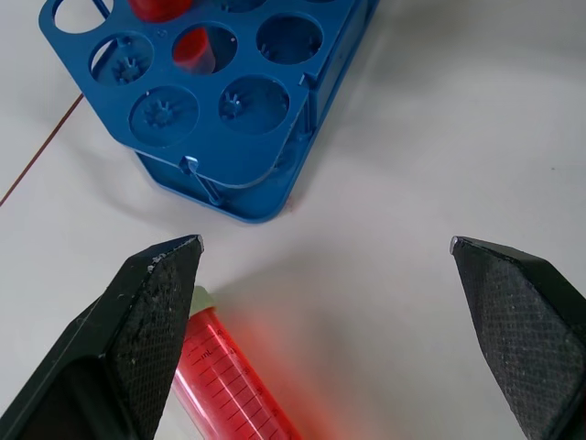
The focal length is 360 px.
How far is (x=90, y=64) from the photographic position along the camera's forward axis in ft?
0.531

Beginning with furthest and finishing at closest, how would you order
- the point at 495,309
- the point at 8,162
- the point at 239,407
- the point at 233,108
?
the point at 8,162 → the point at 233,108 → the point at 239,407 → the point at 495,309

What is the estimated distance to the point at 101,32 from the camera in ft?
0.535

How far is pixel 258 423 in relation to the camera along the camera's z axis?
0.133m

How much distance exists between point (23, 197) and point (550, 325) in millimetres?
238

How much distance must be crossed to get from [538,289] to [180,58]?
0.171 meters

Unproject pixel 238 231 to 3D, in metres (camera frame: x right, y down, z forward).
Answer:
(-0.027, 0.005, 0.178)

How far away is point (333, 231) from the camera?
0.571ft

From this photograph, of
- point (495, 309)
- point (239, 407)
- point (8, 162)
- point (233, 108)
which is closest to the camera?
point (495, 309)

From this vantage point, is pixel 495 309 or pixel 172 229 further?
pixel 172 229

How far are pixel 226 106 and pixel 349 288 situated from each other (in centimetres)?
9.7

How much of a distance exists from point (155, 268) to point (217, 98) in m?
0.095

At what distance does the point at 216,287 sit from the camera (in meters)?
0.170

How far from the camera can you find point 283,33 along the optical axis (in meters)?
0.168

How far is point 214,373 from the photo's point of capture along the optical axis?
13.7cm

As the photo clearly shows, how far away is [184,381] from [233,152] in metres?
0.090

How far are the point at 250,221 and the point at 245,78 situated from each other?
64mm

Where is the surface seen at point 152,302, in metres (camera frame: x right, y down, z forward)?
(-0.027, 0.016, 0.069)

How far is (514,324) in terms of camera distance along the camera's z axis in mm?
73

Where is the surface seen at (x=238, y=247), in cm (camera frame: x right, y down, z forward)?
(-2.7, 1.3, 17.6)

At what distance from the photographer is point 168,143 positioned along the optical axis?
14.9 cm

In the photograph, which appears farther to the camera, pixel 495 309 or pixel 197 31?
pixel 197 31

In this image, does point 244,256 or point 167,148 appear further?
point 244,256
